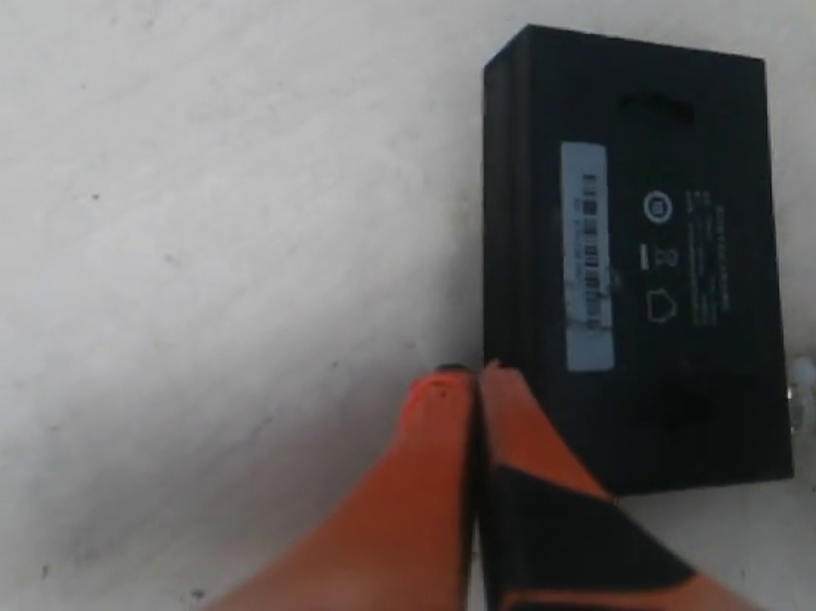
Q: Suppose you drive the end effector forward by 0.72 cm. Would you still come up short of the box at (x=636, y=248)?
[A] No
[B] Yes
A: B
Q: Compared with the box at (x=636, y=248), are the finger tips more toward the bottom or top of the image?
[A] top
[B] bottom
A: B
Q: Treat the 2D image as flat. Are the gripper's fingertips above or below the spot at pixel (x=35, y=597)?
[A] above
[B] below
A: A
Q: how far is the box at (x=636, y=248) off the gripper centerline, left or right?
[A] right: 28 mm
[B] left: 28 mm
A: A
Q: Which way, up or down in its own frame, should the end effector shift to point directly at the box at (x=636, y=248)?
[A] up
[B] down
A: A
